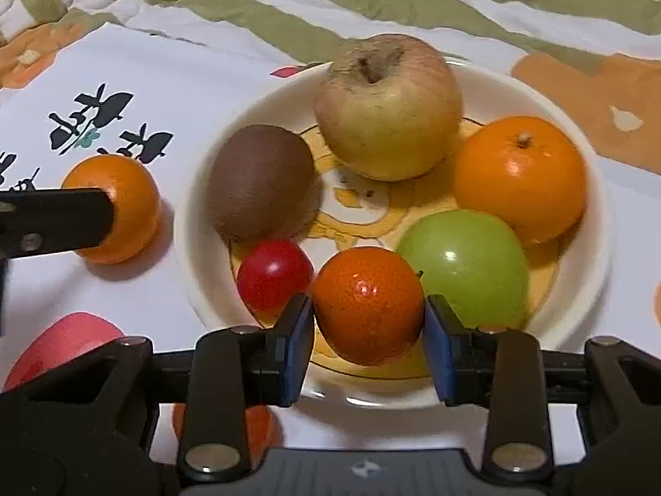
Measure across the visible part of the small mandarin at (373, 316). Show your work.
Real span ≈ 3.2 cm
Endpoints: (354, 247), (386, 361)
Apparent span = √((386 - 354)² + (361 - 247)²) = 118 px
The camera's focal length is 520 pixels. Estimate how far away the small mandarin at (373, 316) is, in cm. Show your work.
Depth = focal length · real span / apparent span = 520 · 3.2 / 118 = 14.1 cm
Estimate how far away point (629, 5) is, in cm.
62.3
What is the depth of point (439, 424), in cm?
19.4
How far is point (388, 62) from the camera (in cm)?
24.0
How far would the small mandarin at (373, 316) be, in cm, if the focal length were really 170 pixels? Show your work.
Depth = focal length · real span / apparent span = 170 · 3.2 / 118 = 4.6 cm
